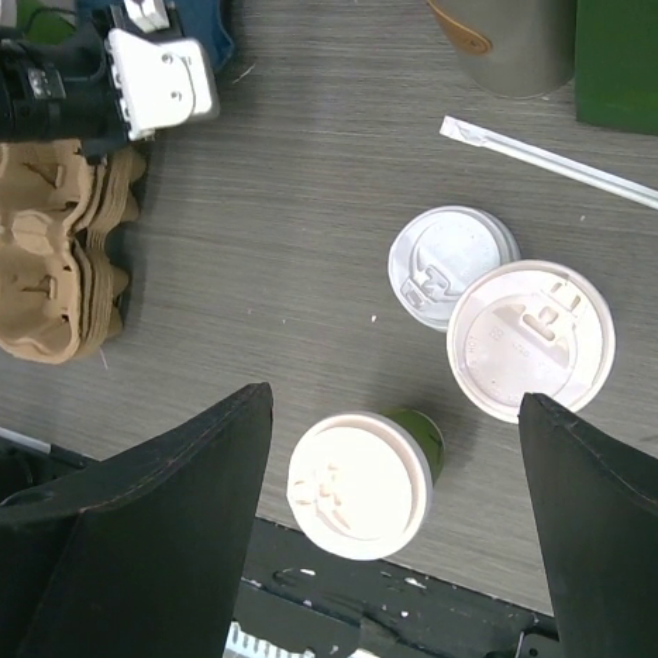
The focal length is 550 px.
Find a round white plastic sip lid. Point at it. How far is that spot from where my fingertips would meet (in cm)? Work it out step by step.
Where the fingertips would meet: at (393, 404), depth ~ 14.9 cm
Round white plastic sip lid: at (531, 327), depth ~ 29.2 cm
Ahead = object depth - fingertip depth = 29.2 - 14.9 = 14.3 cm
Right of the fingertips ~ 7.0 cm
Down from the fingertips ~ -2.3 cm
Total distance = sqrt(ahead**2 + right**2 + down**2) = sqrt(14.3**2 + 7.0**2 + (-2.3)**2) = 16.1 cm
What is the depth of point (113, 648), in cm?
7.4
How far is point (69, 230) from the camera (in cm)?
44.5
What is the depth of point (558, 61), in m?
0.358
